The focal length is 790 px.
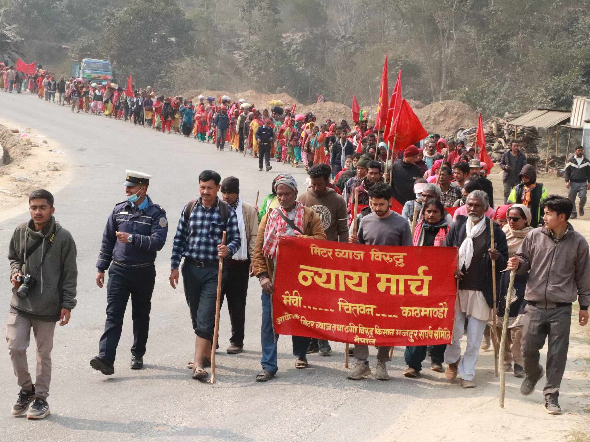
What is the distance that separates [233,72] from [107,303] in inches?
2245

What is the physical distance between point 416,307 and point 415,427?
1.31 m

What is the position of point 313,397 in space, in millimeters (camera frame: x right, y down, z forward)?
(156, 1458, 6541)

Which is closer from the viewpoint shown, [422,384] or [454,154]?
[422,384]

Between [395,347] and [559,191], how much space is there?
17.4 m

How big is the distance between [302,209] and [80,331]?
2902 mm

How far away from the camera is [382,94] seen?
455 inches

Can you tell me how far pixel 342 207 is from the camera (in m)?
7.61

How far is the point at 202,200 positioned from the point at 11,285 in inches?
159

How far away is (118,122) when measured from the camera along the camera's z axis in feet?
120

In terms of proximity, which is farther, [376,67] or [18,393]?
[376,67]

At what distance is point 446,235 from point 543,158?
24.4 m

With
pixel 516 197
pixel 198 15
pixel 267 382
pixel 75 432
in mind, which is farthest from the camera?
pixel 198 15

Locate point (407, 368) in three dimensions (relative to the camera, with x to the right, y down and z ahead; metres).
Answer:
(1.05, 1.37, 7.35)

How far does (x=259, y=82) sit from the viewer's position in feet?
191

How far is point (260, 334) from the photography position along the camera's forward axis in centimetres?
828

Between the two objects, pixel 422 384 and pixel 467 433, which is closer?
pixel 467 433

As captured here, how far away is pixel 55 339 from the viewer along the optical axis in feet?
25.9

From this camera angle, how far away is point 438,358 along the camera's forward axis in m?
7.52

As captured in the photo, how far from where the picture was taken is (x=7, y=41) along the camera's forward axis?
192 ft

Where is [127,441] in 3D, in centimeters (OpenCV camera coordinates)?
(-115, 151, 542)

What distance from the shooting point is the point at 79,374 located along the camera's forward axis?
6.87 m

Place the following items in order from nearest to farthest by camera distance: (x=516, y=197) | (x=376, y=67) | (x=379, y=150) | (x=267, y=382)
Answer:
(x=267, y=382), (x=516, y=197), (x=379, y=150), (x=376, y=67)
